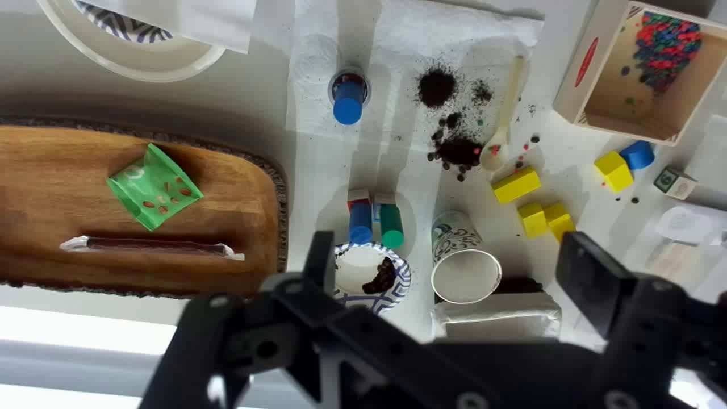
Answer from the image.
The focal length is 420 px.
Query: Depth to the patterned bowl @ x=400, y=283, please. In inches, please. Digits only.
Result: 24.8
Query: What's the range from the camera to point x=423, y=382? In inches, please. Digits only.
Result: 2.9
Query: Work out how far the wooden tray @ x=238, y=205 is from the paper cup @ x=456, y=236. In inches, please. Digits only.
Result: 11.8
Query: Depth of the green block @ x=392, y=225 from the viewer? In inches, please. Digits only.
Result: 20.5
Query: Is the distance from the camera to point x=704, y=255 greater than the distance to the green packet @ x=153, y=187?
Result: Yes
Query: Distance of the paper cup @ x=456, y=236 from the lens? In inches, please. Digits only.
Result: 20.9
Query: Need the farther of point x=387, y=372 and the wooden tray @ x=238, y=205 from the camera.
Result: wooden tray @ x=238, y=205
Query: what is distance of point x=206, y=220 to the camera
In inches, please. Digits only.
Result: 23.2
